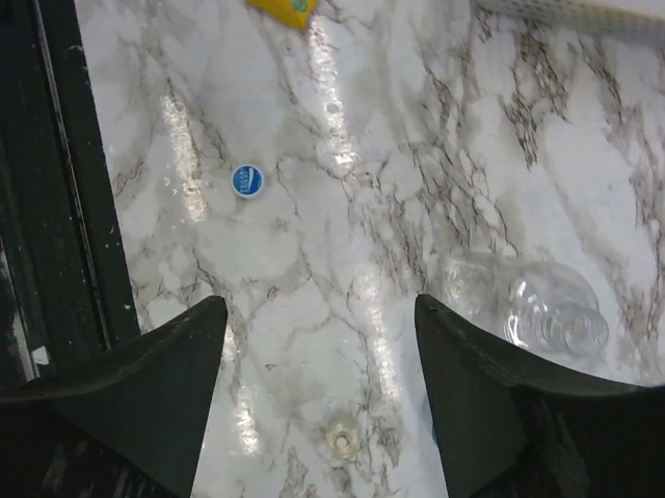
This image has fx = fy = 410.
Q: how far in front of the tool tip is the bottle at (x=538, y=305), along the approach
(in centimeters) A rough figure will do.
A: approximately 4 centimeters
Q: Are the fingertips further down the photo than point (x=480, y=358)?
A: no
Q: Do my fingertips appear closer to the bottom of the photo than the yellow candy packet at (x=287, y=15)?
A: yes
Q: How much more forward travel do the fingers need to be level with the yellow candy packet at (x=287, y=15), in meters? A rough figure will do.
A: approximately 0.29 meters
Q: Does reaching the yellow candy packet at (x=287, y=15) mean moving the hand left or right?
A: left
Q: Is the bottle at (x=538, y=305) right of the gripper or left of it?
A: right
